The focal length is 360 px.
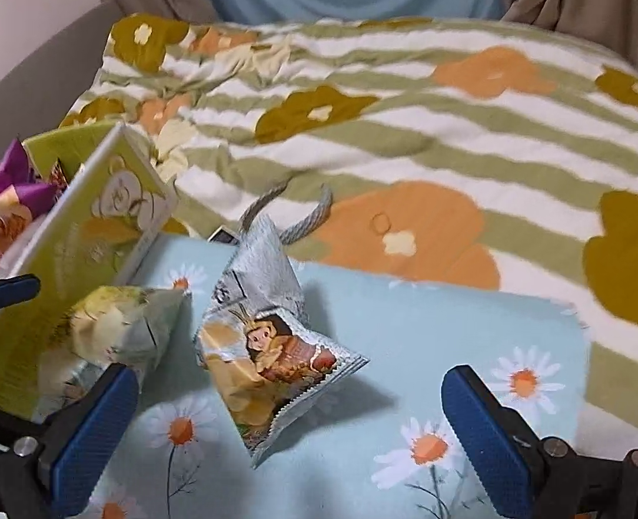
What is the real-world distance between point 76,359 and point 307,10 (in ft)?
4.983

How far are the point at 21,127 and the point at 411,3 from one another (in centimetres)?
153.6

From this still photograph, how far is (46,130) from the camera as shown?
102.0cm

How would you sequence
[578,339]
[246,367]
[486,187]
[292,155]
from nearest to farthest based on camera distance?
1. [246,367]
2. [578,339]
3. [486,187]
4. [292,155]

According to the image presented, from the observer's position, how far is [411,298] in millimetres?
254

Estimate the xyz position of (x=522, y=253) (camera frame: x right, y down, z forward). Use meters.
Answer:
(0.282, -0.010, 0.442)

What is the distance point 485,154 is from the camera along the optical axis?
1.828 ft

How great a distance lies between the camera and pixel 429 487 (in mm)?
179

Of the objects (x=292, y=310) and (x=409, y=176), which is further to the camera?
(x=409, y=176)

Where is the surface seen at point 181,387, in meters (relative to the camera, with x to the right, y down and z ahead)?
(-0.105, 0.099, 0.253)

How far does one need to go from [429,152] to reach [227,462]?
0.558 metres

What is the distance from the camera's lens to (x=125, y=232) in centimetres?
30.9

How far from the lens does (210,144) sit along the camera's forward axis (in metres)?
0.736

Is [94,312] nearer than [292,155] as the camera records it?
Yes

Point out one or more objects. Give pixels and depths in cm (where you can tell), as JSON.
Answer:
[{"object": "grey cord", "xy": [312, 222]}, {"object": "yellow bag", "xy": [116, 324], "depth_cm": 20.6}]

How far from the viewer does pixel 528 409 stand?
0.187m

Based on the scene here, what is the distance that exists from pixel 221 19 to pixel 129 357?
164.9cm

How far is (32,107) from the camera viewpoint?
3.107ft
